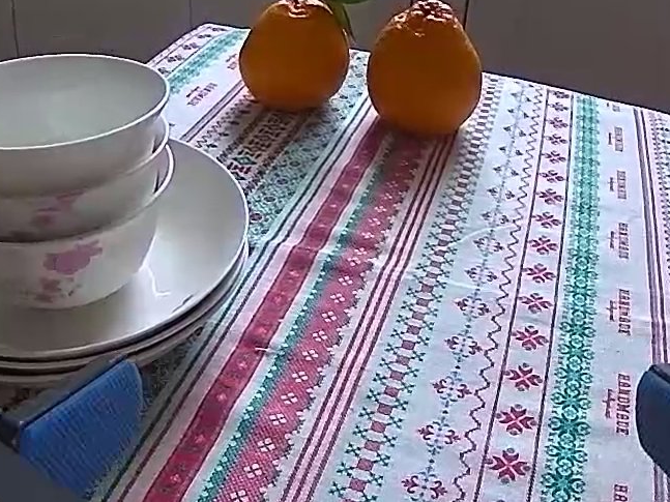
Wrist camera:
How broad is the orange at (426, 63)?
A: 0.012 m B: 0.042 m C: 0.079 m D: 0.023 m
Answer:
C
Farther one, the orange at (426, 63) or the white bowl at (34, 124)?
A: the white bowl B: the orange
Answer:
B
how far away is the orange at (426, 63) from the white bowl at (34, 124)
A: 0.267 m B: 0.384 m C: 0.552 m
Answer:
A
